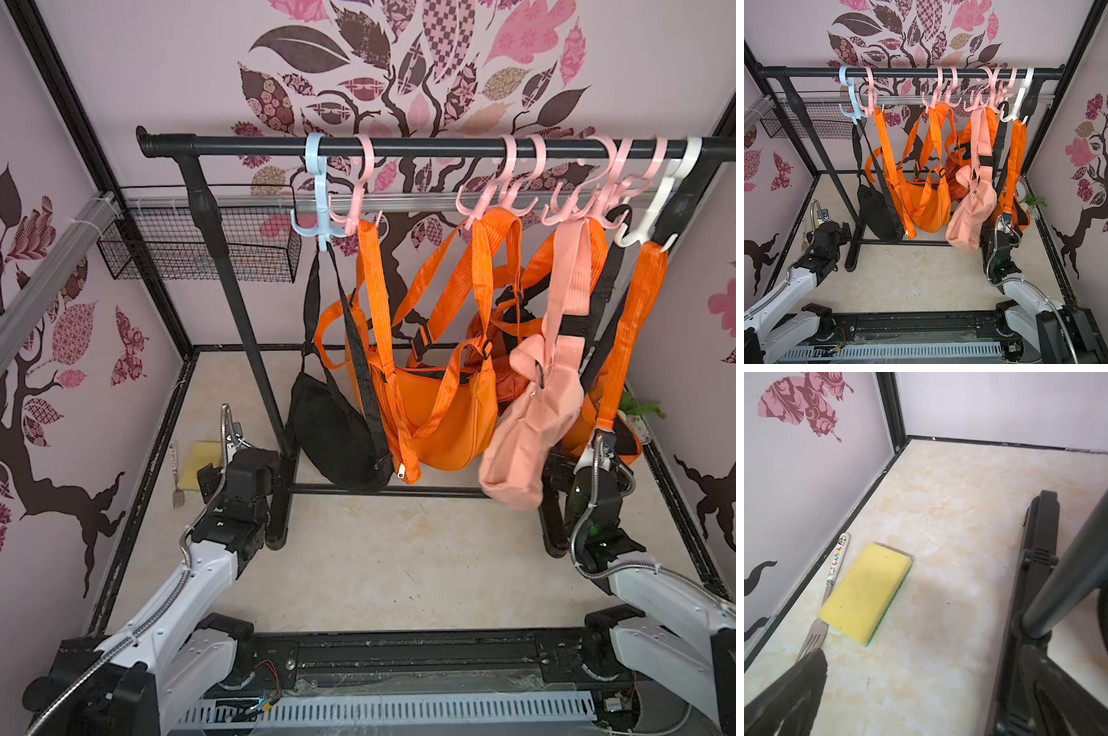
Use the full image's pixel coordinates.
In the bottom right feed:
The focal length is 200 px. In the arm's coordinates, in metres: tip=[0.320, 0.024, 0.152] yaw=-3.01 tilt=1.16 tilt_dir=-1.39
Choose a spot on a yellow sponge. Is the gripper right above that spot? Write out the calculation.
Yellow sponge: at (866, 593)
Spot straight below the gripper: (938, 695)
Error right in the image: about -0.083 m
Error up in the image: about 0.102 m
Image right, in the arm's axes = (cos(yaw), sin(yaw)) = (cos(-3.01), sin(-3.01)) = (-0.991, -0.131)
Image up, in the arm's axes = (-sin(yaw), cos(yaw)) = (0.131, -0.991)
Move = error right * image right + error up * image up = -0.083 * (-0.991, -0.131) + 0.102 * (0.131, -0.991) = (0.096, -0.090) m
New position = tip + move = (0.320, 0.024) + (0.096, -0.090) = (0.416, -0.066) m
Distance to move = sqrt(0.096^2 + (-0.090)^2) = 0.132 m
Lined up (within 0.02 m)? 0.132 >= 0.02, so no
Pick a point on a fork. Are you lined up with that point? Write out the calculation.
Fork: at (816, 639)
Spot straight below the gripper: (938, 695)
Error right in the image: about -0.147 m
Error up in the image: about 0.056 m
Image right, in the arm's axes = (cos(yaw), sin(yaw)) = (cos(-3.01), sin(-3.01)) = (-0.991, -0.131)
Image up, in the arm's axes = (-sin(yaw), cos(yaw)) = (0.131, -0.991)
Move = error right * image right + error up * image up = -0.147 * (-0.991, -0.131) + 0.056 * (0.131, -0.991) = (0.153, -0.036) m
New position = tip + move = (0.320, 0.024) + (0.153, -0.036) = (0.473, -0.012) m
Distance to move = sqrt(0.153^2 + (-0.036)^2) = 0.157 m
Lined up (within 0.02 m)? 0.157 >= 0.02, so no
